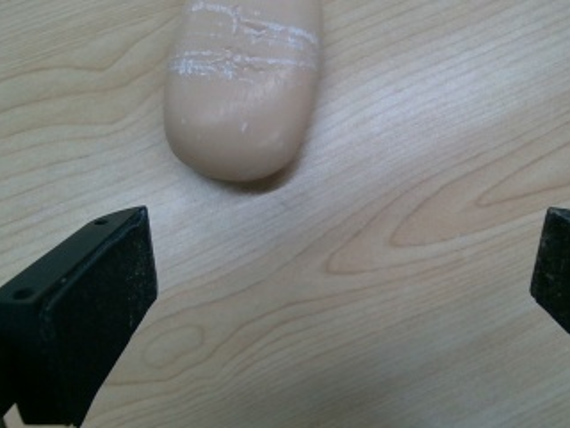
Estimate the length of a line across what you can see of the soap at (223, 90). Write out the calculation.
Physical size ≈ 5.5 cm
Opposite edges: (166, 90), (317, 90)
Size in the image = 317 − 166 = 151 px
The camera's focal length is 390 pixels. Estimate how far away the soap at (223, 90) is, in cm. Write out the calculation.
Depth = focal length × physical size / size in the image = 390 × 5.5 / 151 = 14.2 cm
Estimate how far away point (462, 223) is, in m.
0.16
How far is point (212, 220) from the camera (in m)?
0.16
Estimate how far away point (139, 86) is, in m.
0.17
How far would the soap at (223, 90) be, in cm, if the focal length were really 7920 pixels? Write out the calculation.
Depth = focal length × physical size / size in the image = 7920 × 5.5 / 151 = 288.5 cm
